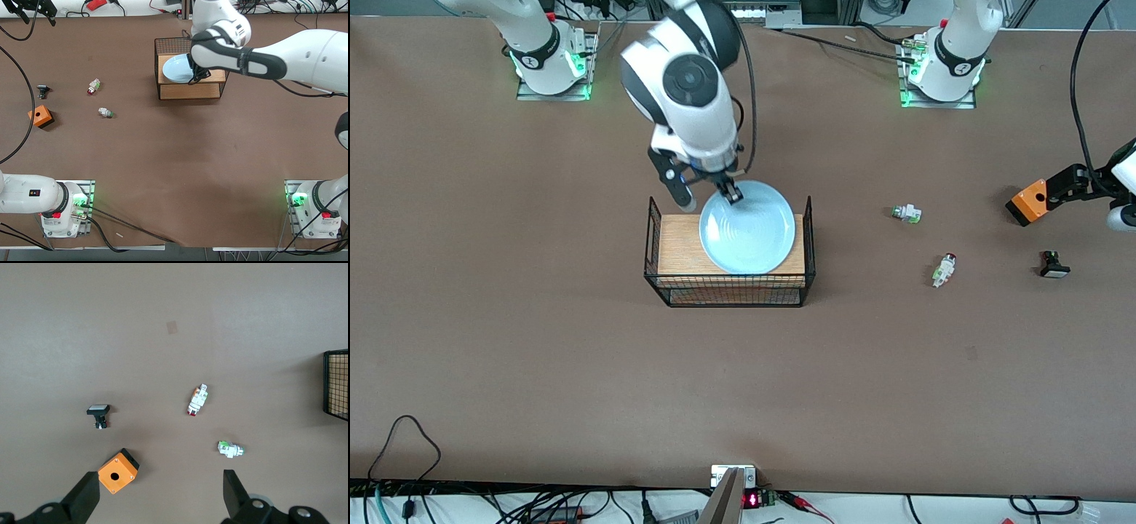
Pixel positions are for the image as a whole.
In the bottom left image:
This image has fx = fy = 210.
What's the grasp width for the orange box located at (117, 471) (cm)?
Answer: My estimate is 9.6 centimeters.
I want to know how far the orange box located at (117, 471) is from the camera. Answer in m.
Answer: Roughly 0.523 meters.
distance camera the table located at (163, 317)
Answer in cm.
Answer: The camera is 51.3 centimeters from the table located at (163, 317).
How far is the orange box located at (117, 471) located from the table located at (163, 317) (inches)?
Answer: Approximately 15.6 inches.
